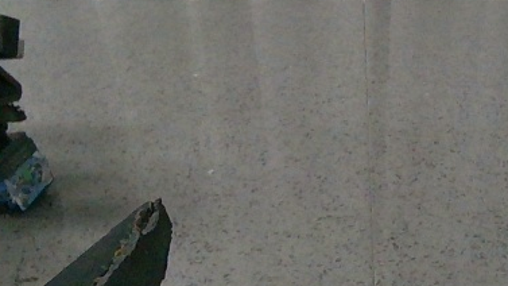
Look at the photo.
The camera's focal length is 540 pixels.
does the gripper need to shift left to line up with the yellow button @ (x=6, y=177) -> Yes.
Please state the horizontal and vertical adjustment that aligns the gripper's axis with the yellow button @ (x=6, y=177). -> 0.196 m left, 0.129 m down.
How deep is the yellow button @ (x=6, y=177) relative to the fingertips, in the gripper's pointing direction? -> 0.169 m.
